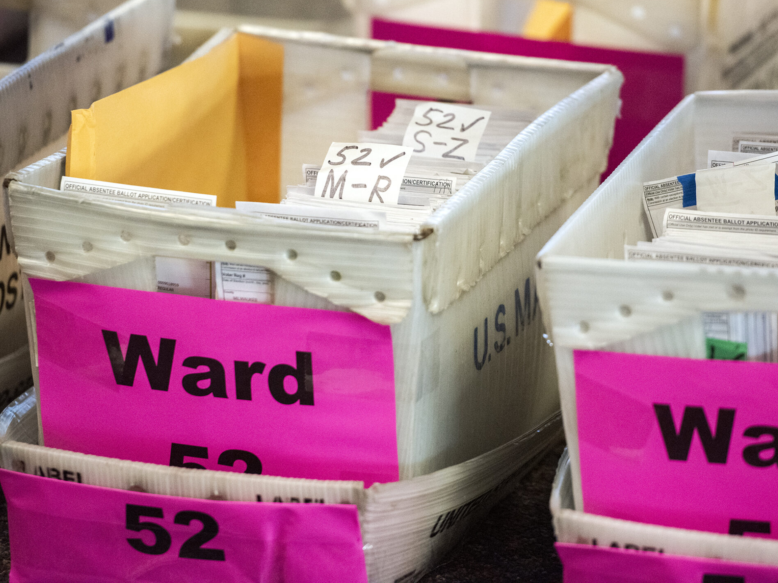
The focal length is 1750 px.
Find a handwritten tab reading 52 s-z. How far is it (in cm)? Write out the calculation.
Location: (446, 130)
Endpoints: (403, 134), (486, 128)
Apparent size = sqrt((486 - 403)**2 + (134 - 128)**2) = 83 px
True size ~ 5.8 cm
Depth = focal length * true size / apparent size = 1750 * 5.8 / 83 = 122.3 cm
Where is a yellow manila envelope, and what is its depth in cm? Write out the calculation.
Location: (192, 126)
Endpoints: (68, 158), (280, 105)
Apparent size = sqrt((280 - 68)**2 + (158 - 105)**2) = 219 px
True size ~ 16.2 cm
Depth = focal length * true size / apparent size = 1750 * 16.2 / 219 = 129.5 cm
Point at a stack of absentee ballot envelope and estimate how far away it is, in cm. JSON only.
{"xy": [767, 220], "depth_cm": 108.6}
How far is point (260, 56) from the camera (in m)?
1.351
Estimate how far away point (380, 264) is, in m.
1.015
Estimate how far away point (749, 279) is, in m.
0.963
